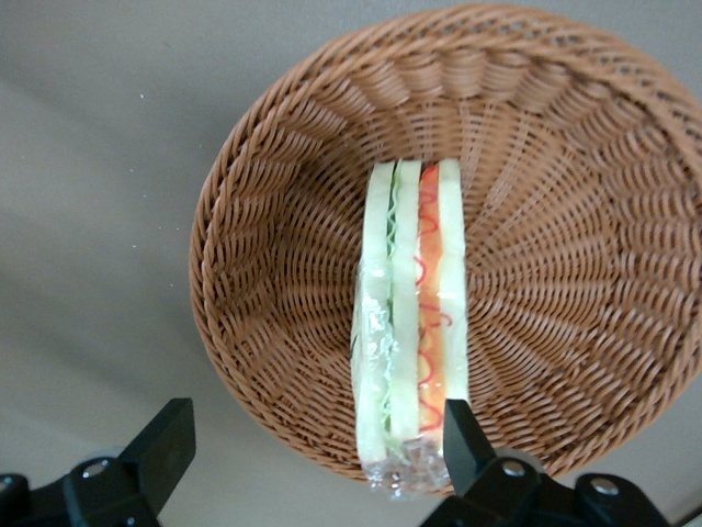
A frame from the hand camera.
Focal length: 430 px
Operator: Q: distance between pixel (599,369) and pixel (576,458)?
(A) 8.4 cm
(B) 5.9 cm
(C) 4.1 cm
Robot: (B)
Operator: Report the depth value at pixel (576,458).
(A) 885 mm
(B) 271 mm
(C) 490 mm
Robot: (B)
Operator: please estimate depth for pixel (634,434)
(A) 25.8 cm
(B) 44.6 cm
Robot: (A)
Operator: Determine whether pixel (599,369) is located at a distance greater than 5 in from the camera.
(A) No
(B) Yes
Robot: (B)
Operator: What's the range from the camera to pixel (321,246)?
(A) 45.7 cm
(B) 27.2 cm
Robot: (B)
